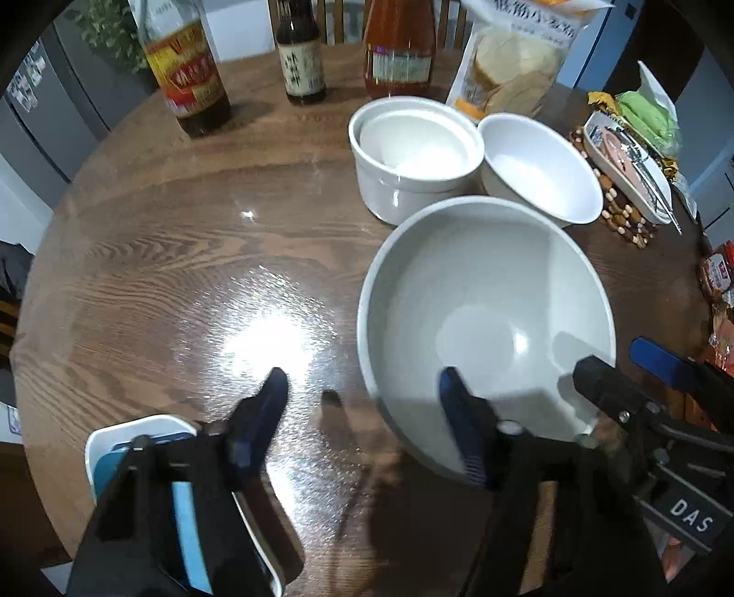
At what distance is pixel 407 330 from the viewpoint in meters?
0.142

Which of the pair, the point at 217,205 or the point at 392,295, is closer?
the point at 392,295

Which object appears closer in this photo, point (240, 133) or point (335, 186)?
point (335, 186)

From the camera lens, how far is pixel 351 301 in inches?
6.82

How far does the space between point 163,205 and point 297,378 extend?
0.680ft

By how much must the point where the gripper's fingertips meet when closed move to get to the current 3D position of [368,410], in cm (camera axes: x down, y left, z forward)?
(2.8, 0.0, 2.1)

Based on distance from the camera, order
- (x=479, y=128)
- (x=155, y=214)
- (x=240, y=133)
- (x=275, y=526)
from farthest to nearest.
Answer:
(x=240, y=133) > (x=155, y=214) > (x=479, y=128) > (x=275, y=526)

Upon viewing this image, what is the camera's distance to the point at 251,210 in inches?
7.75

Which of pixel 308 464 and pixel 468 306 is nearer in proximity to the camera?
pixel 308 464

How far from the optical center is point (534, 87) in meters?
0.176

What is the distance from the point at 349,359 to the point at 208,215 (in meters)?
0.162

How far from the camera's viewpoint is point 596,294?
119 mm

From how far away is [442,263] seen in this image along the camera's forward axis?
148 mm

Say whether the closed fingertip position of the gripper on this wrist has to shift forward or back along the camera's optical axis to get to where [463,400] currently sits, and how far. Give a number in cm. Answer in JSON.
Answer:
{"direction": "back", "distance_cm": 4.2}

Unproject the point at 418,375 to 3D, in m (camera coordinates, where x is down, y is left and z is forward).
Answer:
(0.039, -0.026, 0.141)

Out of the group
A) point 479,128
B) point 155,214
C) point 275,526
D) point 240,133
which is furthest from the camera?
point 240,133

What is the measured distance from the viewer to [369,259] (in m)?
0.183

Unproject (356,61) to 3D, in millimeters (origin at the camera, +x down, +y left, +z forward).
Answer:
(-337, 17, 292)

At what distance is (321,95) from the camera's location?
0.798 feet

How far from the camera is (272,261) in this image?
0.182 metres

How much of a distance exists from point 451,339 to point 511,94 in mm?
236

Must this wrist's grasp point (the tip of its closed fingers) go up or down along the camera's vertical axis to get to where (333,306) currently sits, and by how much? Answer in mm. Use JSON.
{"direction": "up", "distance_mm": 31}

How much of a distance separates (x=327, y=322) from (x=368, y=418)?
0.202ft

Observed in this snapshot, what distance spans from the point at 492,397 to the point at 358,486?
9.3 centimetres

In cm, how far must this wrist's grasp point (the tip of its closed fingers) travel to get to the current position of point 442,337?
5.2

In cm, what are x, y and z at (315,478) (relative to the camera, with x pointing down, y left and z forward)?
(10.3, 3.0, 13.7)
